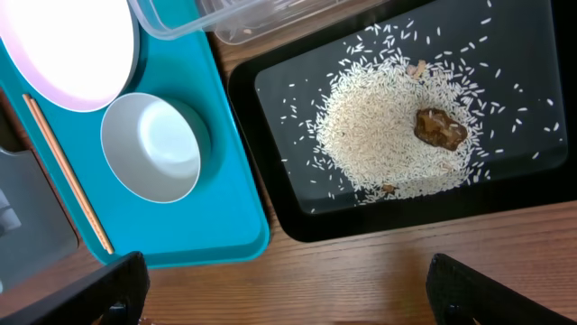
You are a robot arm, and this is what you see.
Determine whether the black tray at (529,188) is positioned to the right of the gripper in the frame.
yes
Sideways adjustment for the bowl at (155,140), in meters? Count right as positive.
-0.158
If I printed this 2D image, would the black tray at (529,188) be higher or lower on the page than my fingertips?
higher
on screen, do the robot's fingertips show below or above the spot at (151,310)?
above
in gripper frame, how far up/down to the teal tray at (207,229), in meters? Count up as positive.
-0.169
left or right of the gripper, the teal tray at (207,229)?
left
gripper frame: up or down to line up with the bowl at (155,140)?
down
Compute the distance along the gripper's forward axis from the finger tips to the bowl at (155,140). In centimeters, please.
25.5
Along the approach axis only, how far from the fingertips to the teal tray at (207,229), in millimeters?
238
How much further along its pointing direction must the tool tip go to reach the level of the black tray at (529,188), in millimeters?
148
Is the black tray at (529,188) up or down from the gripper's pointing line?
down
